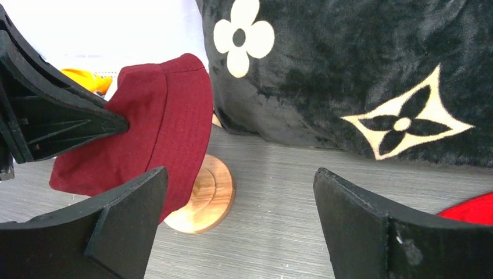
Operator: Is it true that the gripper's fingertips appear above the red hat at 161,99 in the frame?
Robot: No.
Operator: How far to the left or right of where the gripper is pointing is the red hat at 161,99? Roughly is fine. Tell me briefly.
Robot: It comes to 76 mm left.
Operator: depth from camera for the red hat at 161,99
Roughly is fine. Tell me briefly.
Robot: Maybe 245 mm.
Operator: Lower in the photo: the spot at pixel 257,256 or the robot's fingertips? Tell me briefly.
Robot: In the photo, the spot at pixel 257,256 appears lower than the robot's fingertips.
